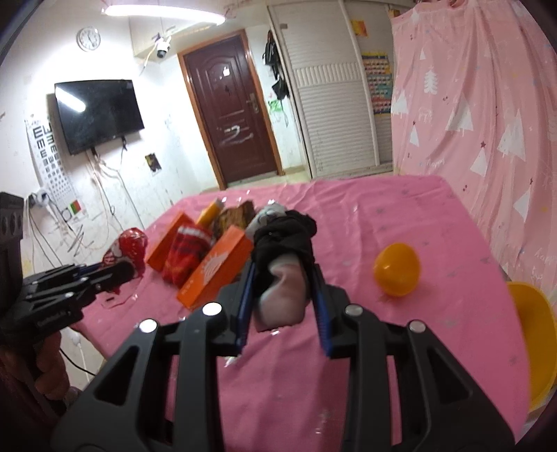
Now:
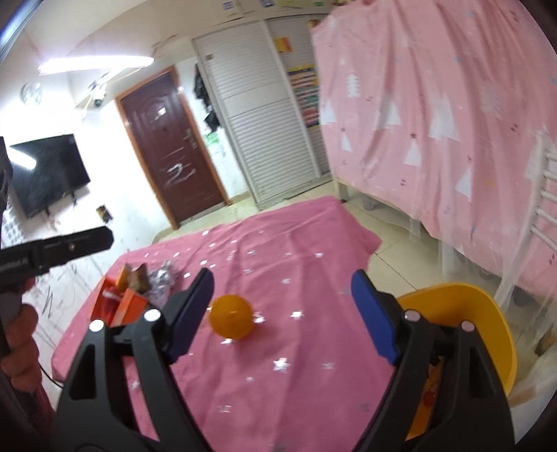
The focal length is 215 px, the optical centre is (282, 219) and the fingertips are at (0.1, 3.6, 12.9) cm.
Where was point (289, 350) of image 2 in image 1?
[457, 307]
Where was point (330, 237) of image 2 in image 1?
[456, 211]
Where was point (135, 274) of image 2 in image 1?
[237, 211]
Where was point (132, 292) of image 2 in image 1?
[240, 231]
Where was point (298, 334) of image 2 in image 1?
[460, 293]
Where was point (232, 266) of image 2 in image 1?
[361, 221]
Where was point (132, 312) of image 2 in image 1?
[236, 256]
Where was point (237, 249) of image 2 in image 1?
[358, 206]
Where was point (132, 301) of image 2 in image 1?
[240, 241]
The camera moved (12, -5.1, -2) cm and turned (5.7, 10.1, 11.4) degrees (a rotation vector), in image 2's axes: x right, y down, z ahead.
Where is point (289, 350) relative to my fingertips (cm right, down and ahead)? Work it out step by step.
Match in image 1: (457, 307)
Lens distortion: too large to triangulate
Depth ≈ 15.1 cm
Right of the camera ≈ 0.6 cm
Down from the camera ≈ 10.7 cm
From the fingertips = (right, down, depth) - fingertips = (0.6, 10.7, 15.1) - (0.1, 3.6, 12.9) = (0.5, 7.1, 2.2) cm
Between the fingers? no
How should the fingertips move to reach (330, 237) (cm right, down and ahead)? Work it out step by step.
Match in image 1: (456, 211)
Lens distortion: too large to triangulate
Depth ≈ 26.7 cm
Right of the camera = (x - centre x) * depth / focal length = (330 - 282) * 26.7 / 215 = 6.0 cm
Down from the camera = (y - centre y) * depth / focal length = (237 - 219) * 26.7 / 215 = 2.2 cm
From the fingertips = (right, down, depth) - fingertips = (6.0, 2.2, 26.7) - (0.1, 3.6, 12.9) = (5.9, -1.4, 13.8) cm
Between the fingers? no
